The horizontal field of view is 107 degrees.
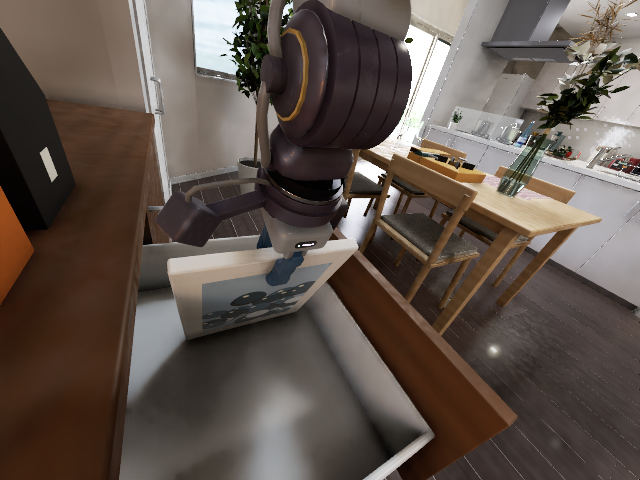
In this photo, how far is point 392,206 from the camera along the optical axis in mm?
2716

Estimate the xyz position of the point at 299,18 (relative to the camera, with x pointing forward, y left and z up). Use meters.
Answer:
(0.106, 0.009, 0.099)

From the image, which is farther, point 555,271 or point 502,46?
point 502,46

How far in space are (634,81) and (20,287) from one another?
19.631 feet

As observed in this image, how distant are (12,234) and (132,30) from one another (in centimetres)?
72.4

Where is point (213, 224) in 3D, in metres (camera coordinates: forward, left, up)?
(0.146, 0.065, 0.010)

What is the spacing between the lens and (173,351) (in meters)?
0.37

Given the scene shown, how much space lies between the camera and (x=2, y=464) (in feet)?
0.35

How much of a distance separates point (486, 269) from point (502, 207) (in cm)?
26.3

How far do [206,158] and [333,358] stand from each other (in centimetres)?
231.3

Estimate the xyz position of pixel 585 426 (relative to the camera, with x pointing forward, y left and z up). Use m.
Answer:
(1.012, -1.128, -0.793)

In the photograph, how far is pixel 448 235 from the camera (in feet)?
3.12

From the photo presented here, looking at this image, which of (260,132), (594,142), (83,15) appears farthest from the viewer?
(594,142)

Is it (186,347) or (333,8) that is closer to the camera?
(333,8)

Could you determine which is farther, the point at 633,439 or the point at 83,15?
the point at 633,439

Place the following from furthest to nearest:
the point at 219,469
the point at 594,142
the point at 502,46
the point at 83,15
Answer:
1. the point at 594,142
2. the point at 502,46
3. the point at 83,15
4. the point at 219,469

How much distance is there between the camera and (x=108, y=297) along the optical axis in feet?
0.61

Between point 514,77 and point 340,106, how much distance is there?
598.6cm

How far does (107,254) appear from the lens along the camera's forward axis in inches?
8.75

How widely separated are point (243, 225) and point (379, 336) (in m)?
1.57

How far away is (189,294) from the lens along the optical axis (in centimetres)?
24.1

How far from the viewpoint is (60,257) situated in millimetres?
208

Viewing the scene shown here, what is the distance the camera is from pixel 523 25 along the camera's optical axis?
260.3cm
